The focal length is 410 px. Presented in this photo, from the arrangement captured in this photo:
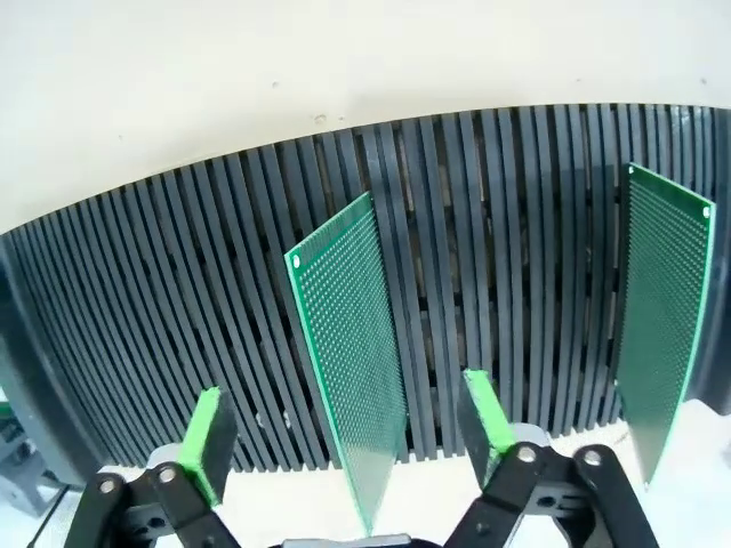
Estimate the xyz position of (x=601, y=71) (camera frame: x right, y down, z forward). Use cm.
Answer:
(11.2, -10.1, 15.7)

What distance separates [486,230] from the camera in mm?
173

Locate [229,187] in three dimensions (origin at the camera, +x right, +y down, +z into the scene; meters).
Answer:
(-0.058, -0.040, 0.165)

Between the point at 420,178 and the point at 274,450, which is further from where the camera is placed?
the point at 274,450

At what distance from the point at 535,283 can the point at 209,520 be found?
0.521 ft

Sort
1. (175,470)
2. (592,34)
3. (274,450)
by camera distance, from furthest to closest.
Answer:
(274,450), (592,34), (175,470)

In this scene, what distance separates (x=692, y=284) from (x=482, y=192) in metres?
0.093

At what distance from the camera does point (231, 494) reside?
0.879 feet

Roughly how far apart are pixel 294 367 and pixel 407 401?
0.201 feet

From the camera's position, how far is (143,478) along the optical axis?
0.087m

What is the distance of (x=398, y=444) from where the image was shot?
0.194 metres

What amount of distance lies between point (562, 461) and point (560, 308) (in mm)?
108

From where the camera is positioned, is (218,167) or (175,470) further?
(218,167)

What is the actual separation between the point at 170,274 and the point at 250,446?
0.359ft

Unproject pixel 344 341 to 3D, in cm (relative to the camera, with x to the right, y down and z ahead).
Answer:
(-0.7, 1.9, 13.2)

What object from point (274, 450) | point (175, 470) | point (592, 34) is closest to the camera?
point (175, 470)

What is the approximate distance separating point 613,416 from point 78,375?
32.6 centimetres

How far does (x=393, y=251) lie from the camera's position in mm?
174

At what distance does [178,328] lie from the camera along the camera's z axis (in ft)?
0.633

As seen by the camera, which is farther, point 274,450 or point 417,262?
point 274,450

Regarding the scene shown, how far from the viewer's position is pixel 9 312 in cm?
18.1

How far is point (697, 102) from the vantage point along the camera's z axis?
15.6 cm

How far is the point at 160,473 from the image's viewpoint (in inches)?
3.35
